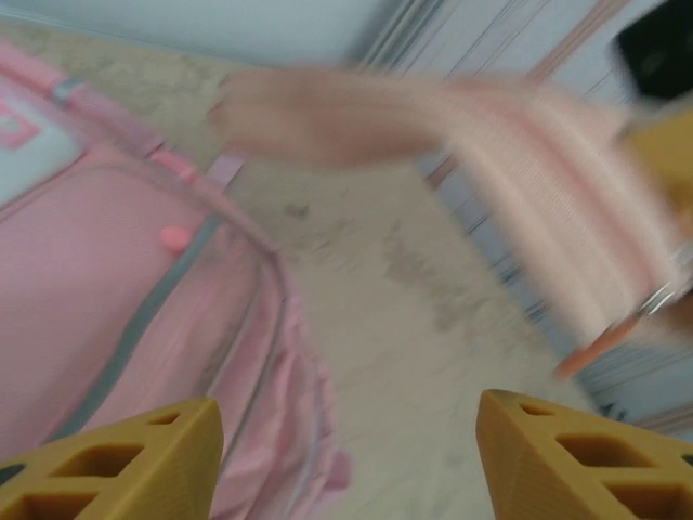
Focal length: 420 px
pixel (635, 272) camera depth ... 4 inches
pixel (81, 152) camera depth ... 11 inches
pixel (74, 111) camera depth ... 13 inches
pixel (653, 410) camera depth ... 25 inches
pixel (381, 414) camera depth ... 15 inches
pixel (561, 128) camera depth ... 4 inches
